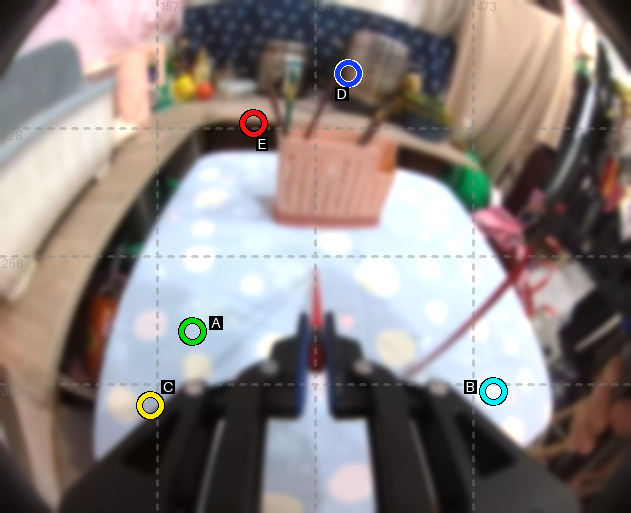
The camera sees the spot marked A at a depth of 24.7 cm.
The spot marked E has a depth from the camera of 75.1 cm.
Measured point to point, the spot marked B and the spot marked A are 41.2 cm apart.
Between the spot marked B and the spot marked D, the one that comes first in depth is the spot marked B.
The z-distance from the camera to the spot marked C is 17.7 cm.
